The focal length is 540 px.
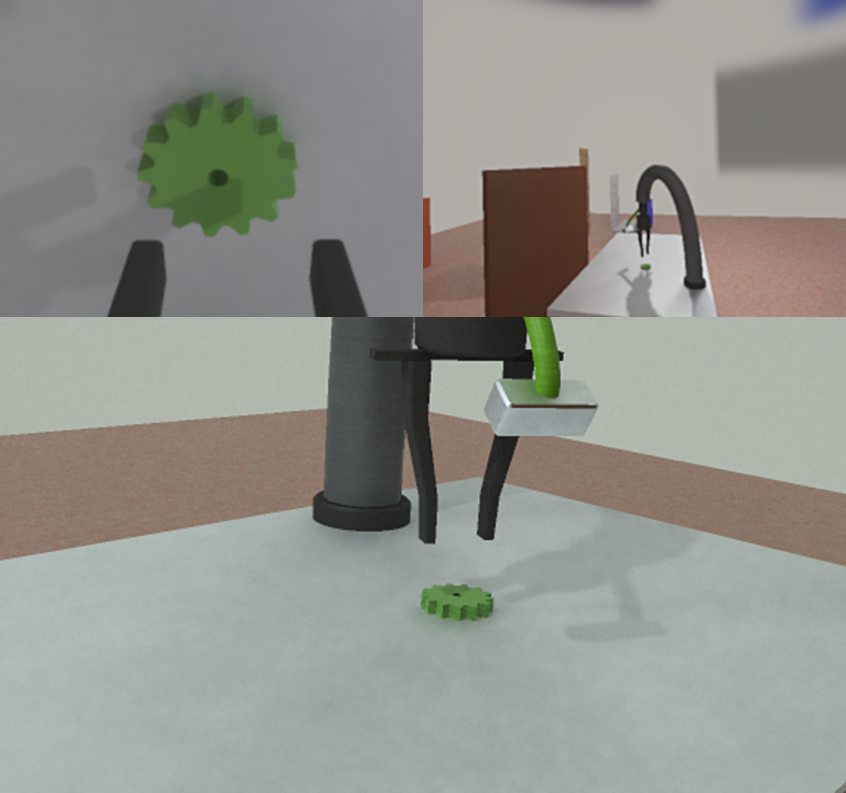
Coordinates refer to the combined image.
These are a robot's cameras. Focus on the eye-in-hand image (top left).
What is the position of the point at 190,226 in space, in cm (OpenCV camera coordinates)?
(-0.7, 2.5, 19.6)

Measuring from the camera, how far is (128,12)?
15.1cm

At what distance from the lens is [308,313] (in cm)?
22.0

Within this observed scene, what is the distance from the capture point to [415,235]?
0.192 meters

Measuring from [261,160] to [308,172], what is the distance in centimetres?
2.3

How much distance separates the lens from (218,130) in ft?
0.524

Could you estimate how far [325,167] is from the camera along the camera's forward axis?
0.178 meters

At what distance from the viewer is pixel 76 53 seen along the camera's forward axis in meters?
0.159

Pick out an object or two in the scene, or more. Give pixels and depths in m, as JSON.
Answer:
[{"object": "gear", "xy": [225, 150], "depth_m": 0.164}]

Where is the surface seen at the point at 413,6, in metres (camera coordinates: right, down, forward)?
(0.056, -0.042, 0.144)

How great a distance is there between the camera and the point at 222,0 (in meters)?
0.147

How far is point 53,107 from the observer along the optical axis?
6.72 inches
